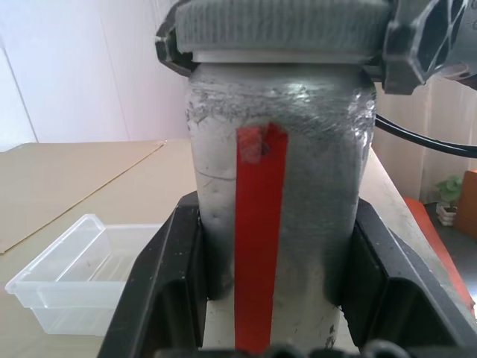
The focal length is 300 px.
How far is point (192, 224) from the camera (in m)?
0.071
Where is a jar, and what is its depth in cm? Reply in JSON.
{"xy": [312, 201], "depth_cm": 6.1}
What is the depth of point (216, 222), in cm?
6.9
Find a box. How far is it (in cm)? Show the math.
Position in the image: (86, 273)
Opposite edges: (45, 331), (101, 221)
Size in pixels = √((101 − 45)² + (331 − 221)²) = 123 px
Actual size ≈ 9.9 cm
Depth = focal length × actual size / size in pixels = 300 × 9.9 / 123 = 24.1 cm
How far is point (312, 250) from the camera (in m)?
0.065
